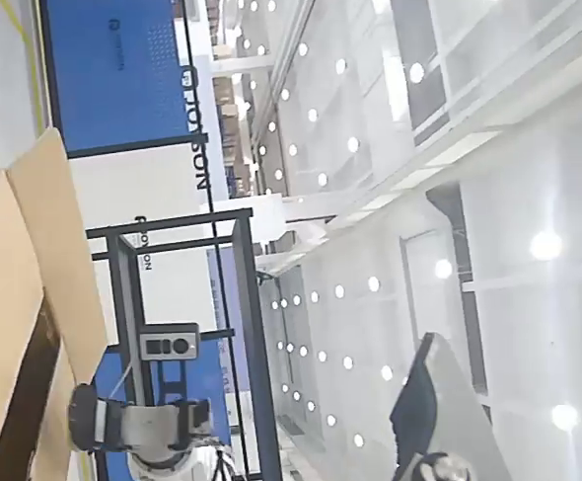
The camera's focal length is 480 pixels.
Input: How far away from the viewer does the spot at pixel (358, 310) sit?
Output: 650 centimetres.
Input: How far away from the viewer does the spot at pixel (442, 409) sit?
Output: 10 centimetres.
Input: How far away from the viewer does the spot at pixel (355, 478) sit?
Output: 597 centimetres.
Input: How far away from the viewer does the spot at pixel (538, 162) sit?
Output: 510 centimetres.
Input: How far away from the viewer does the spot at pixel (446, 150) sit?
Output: 510 centimetres.
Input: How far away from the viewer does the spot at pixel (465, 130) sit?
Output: 482 centimetres.
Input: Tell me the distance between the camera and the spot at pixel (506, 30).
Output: 486 centimetres.
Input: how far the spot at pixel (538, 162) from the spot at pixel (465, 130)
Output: 85 centimetres.
